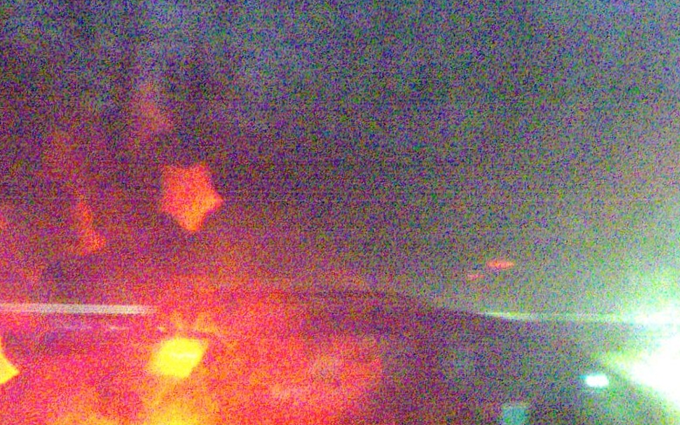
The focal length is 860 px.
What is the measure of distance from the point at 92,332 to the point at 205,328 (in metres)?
0.39

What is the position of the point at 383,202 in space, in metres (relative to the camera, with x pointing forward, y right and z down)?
(47.70, 2.44, -0.46)

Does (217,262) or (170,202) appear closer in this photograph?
(217,262)

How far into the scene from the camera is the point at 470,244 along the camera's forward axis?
157 feet

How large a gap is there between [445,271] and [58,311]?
139 ft

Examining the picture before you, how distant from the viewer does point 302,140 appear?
192 ft

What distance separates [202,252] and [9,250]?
37048 millimetres

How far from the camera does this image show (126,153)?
145 feet

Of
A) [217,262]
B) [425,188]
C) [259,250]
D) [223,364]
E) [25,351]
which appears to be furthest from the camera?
[425,188]

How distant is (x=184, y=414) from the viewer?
11.9 feet

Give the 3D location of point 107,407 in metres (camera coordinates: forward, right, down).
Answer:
(3.74, -1.00, 0.81)

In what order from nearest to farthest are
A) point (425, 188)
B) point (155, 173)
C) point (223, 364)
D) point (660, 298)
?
point (223, 364) → point (155, 173) → point (660, 298) → point (425, 188)

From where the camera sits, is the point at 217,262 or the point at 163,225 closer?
the point at 217,262

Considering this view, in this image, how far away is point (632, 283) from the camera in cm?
5331

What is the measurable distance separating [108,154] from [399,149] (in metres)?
23.5

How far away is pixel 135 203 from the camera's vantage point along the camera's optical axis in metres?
42.2

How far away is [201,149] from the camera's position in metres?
55.7

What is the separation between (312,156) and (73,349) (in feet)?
183

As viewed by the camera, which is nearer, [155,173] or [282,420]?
[282,420]

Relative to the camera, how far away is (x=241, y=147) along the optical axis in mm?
56772

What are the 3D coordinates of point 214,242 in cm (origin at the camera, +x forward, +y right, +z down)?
(4145, -589, 141)

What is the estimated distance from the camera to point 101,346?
9.71ft

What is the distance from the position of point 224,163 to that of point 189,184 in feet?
8.48
